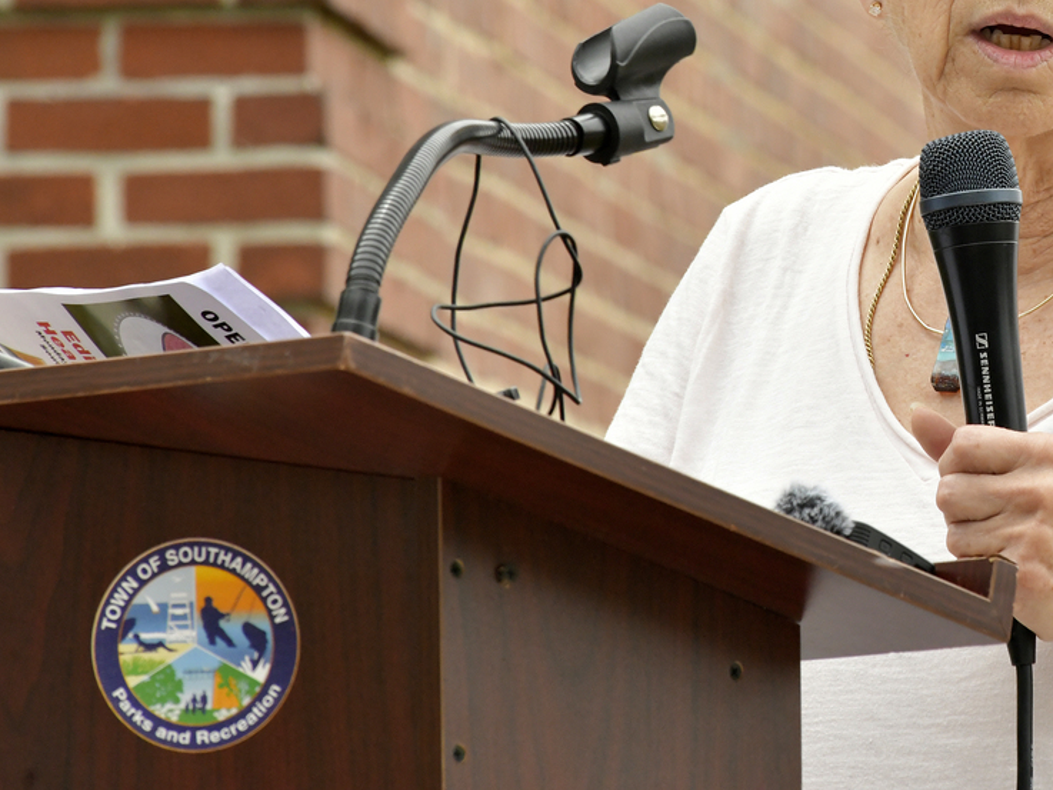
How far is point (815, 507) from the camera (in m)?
4.34
